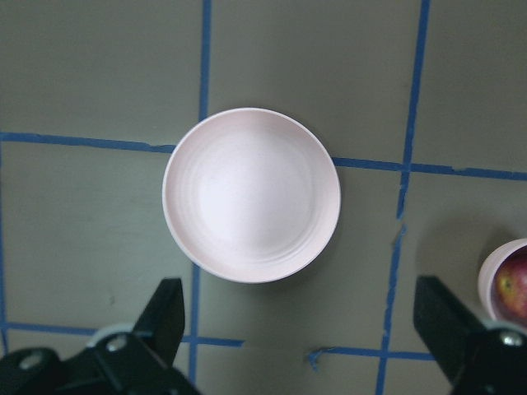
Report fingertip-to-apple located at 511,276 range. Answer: Around 0.373 m
